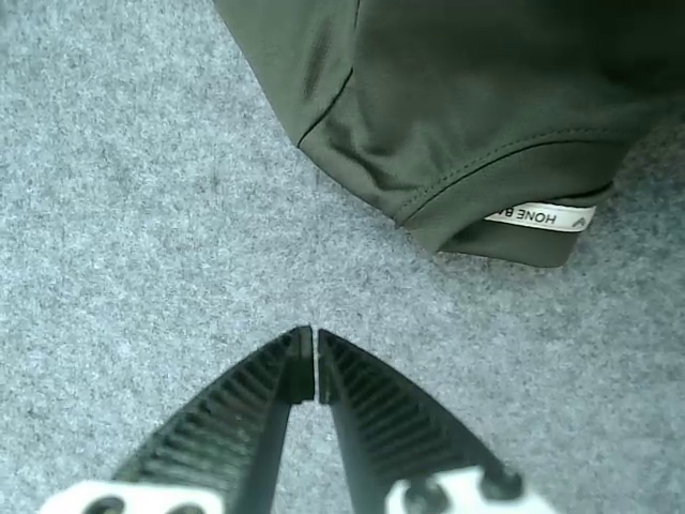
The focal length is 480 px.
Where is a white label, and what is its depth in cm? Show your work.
Location: (548, 216)
Edge pixels: (495, 213), (591, 220)
Size in the image = sqrt((591 - 495)^2 + (220 - 213)^2) = 96 px
Physical size: about 3.4 cm
Distance = focal length * physical size / size in the image = 480 * 3.4 / 96 = 17.0 cm
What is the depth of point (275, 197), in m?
0.229
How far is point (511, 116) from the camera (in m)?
0.173
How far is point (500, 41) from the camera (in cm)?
16.0
